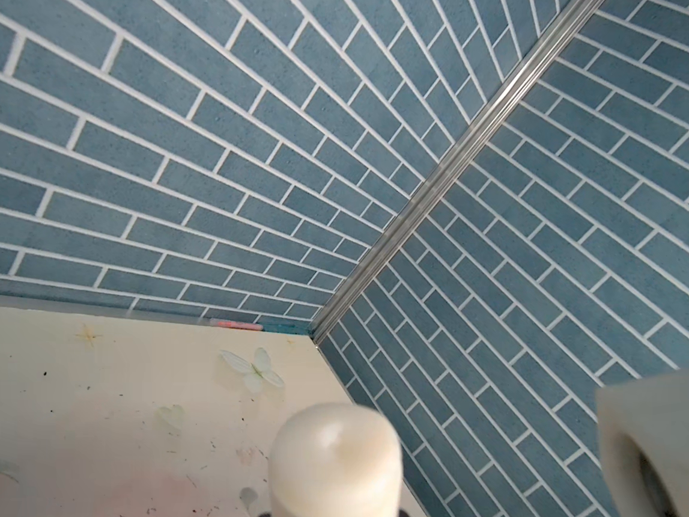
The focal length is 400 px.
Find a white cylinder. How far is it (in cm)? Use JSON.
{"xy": [334, 461], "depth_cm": 6.5}
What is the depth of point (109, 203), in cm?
47.0
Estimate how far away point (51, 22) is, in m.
0.339
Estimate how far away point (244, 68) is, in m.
0.449
